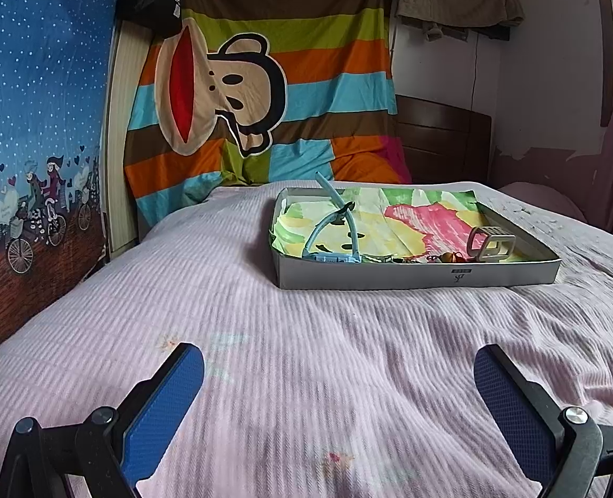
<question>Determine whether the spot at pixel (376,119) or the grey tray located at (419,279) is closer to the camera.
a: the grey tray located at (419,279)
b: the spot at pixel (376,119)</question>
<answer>a</answer>
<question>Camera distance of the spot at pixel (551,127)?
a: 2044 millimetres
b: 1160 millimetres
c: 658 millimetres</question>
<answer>b</answer>
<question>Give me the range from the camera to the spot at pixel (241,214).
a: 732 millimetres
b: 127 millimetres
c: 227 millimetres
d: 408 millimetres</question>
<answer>d</answer>
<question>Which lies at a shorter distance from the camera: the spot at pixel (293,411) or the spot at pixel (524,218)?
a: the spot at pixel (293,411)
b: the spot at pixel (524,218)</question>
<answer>a</answer>
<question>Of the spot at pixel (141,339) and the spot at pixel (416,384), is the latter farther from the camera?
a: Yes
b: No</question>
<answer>a</answer>
